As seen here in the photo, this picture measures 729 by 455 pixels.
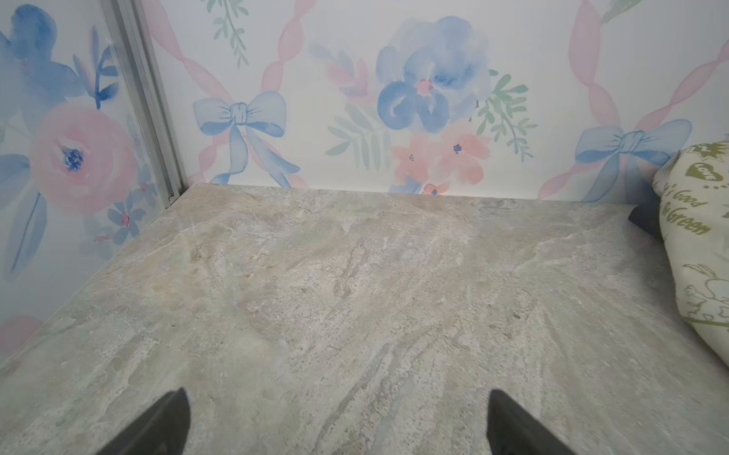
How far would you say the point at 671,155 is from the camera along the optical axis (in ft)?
1.61

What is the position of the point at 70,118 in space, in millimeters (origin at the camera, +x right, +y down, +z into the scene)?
(-331, -115, 313)

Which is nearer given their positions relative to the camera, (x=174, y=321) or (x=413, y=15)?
(x=174, y=321)

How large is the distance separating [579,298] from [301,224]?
30.4 cm

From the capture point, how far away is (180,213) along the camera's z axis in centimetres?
39.3

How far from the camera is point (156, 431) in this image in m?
0.07

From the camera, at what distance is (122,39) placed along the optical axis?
0.37m

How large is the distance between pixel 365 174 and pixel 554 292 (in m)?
0.29

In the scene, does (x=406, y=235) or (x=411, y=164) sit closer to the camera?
(x=406, y=235)

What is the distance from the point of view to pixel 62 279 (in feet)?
1.02

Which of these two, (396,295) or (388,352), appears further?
(396,295)

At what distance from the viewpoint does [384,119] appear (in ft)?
1.50

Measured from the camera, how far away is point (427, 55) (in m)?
0.42

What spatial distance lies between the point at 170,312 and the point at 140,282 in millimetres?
60

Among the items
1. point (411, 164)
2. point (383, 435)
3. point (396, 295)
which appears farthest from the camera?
point (411, 164)

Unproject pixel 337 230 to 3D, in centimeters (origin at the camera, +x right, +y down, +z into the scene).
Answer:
(-3.7, 0.4, 38.4)

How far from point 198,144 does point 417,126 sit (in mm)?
343

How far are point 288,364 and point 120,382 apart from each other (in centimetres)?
12.2

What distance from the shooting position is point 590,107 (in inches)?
17.94

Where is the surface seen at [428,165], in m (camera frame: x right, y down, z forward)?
(0.096, -0.090, 0.491)

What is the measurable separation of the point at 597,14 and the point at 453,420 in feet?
1.53

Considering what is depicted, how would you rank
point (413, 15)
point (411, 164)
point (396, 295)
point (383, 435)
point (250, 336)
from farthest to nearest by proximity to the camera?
point (411, 164) > point (413, 15) > point (396, 295) > point (250, 336) > point (383, 435)

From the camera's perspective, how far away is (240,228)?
1.230 ft
